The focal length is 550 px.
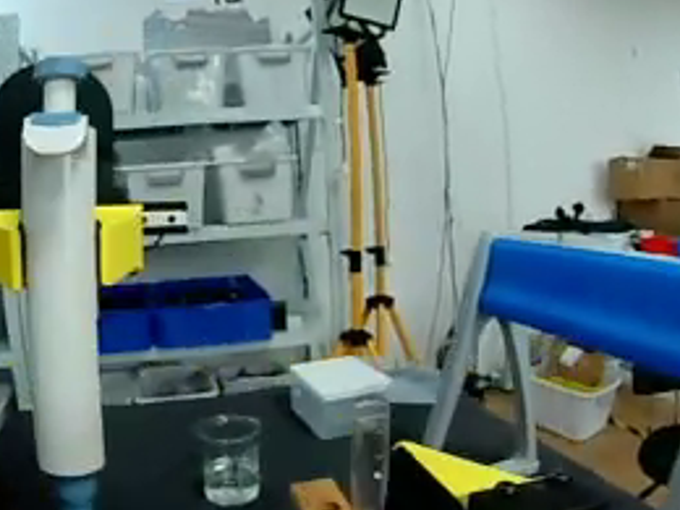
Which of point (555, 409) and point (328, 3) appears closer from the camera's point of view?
point (328, 3)

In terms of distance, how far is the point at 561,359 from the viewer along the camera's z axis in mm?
2257

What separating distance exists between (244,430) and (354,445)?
0.312 m

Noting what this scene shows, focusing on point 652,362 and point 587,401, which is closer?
point 652,362

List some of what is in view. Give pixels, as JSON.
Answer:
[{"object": "beaker", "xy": [231, 459]}]

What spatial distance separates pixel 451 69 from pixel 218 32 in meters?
1.254

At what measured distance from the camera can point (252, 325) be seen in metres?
1.933

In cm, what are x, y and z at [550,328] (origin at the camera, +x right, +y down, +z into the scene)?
(17.1, 5.6, 41.7)

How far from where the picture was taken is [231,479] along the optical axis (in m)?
0.523

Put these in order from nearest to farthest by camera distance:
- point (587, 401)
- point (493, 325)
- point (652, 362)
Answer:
point (652, 362) < point (587, 401) < point (493, 325)

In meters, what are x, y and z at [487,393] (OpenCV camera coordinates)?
(0.816, 0.720, 2.823)

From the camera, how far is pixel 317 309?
7.669ft

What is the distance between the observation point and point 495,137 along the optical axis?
9.707 ft

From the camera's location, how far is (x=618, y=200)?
319.9 centimetres

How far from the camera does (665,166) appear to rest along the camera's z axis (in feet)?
9.918

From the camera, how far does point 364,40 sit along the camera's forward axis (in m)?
2.015

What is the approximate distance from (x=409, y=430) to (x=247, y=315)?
128.5 centimetres

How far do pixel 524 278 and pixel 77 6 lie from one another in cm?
242.3
